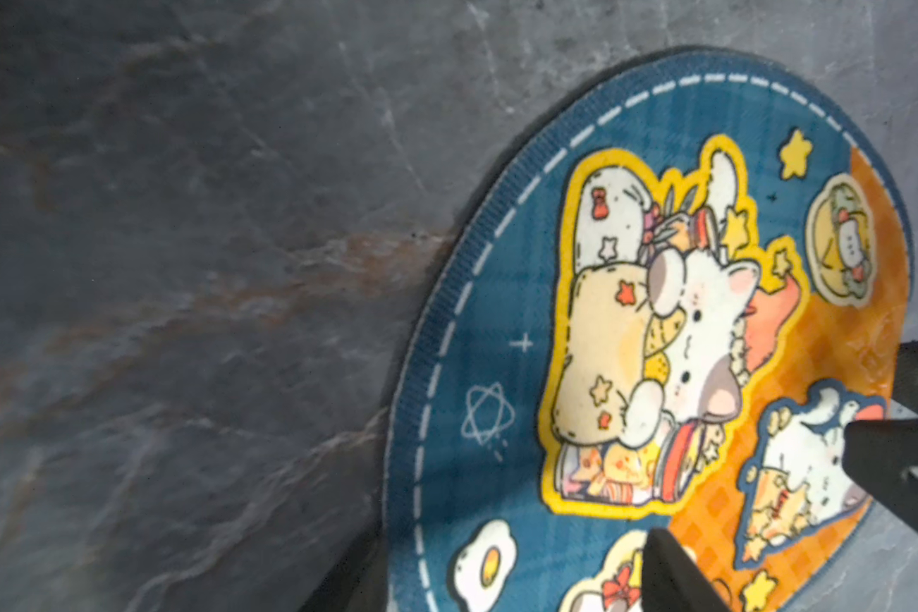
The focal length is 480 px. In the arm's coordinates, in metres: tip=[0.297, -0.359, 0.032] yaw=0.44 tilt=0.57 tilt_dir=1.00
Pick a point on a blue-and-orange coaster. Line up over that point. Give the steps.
Blue-and-orange coaster: at (649, 342)
Going straight down, the gripper lands at: (479, 529)
Offset right in the image: about 0.045 m
Offset up in the image: about 0.034 m
Image right, in the arm's axes = (cos(yaw), sin(yaw)) = (cos(0.44), sin(0.44)) = (0.905, 0.426)
Image up, in the arm's axes = (-sin(yaw), cos(yaw)) = (-0.426, 0.905)
Move = offset right * image right + offset up * image up = 0.045 * (0.905, 0.426) + 0.034 * (-0.426, 0.905) = (0.026, 0.050) m
Goal = tip + move = (0.297, -0.359) + (0.026, 0.050) = (0.323, -0.309) m
Length of the move = sqrt(0.026^2 + 0.050^2) = 0.056 m
Lined up before moving (within 0.02 m)? 0.056 >= 0.02, so no
